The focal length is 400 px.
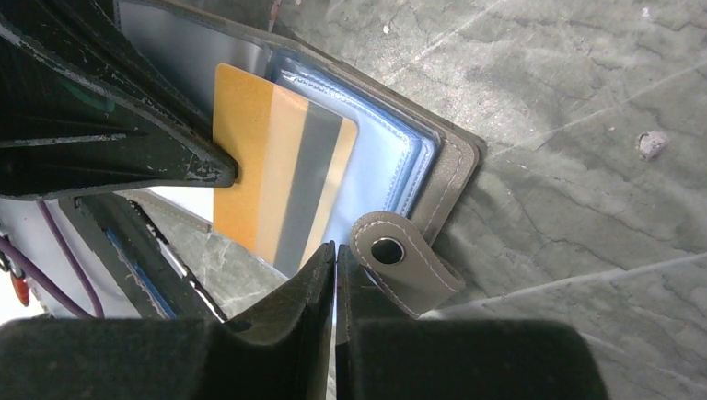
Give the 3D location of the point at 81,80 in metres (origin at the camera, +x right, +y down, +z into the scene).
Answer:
(-0.081, -0.036, 0.117)

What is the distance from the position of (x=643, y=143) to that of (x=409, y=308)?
0.258 ft

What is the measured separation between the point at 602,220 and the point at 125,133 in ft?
0.491

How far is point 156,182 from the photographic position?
0.153 metres

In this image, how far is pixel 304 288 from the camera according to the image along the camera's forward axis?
0.100 metres

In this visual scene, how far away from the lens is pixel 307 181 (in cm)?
14.6

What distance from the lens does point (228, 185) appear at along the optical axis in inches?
6.38

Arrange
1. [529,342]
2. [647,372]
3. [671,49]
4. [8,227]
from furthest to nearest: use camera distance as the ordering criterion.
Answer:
[8,227] > [647,372] > [671,49] > [529,342]

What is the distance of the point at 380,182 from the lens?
0.416 feet

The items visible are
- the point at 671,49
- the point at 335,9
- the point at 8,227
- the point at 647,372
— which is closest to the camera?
the point at 671,49

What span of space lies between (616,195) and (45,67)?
0.164m

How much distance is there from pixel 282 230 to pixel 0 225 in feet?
2.360

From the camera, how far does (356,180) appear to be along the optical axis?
0.436 feet

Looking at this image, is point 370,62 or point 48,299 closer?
point 370,62

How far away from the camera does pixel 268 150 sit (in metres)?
0.149

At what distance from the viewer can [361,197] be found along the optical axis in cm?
13.5

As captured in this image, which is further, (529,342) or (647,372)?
(647,372)

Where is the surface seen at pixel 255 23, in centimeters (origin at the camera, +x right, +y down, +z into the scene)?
(-3.7, -6.7, 15.1)

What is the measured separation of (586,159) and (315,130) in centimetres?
8.1

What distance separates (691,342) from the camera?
0.321 ft

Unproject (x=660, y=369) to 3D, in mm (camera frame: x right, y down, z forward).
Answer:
(81, 45, 104)

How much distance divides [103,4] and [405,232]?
13.4 cm

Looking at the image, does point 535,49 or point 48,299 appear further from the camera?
point 48,299
